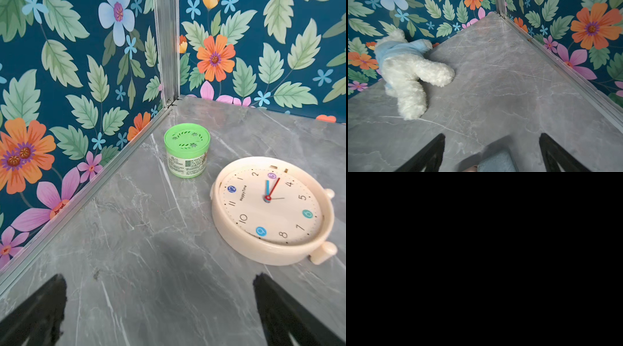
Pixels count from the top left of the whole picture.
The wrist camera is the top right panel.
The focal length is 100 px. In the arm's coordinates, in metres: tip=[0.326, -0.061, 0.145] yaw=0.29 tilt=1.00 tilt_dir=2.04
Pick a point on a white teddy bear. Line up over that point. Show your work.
White teddy bear: at (407, 71)
Going straight down, the gripper lands at: (505, 141)
Gap right in the image ≈ -0.236 m
Gap up in the image ≈ 0.148 m
Image right, in the arm's axes = (cos(yaw), sin(yaw)) = (cos(0.29), sin(0.29)) = (0.958, 0.286)
Image up, in the arm's axes = (-sin(yaw), cos(yaw)) = (-0.286, 0.958)
Move = gap right × image right + gap up × image up = -0.236 × (0.958, 0.286) + 0.148 × (-0.286, 0.958) = (-0.268, 0.074) m
Goal = tip + move = (0.326, -0.061) + (-0.268, 0.074) = (0.058, 0.013) m
Length of the move = √((-0.268)² + 0.074²) = 0.278 m
Lined up to begin with (within 0.02 m)? 0.278 ≥ 0.02, so no
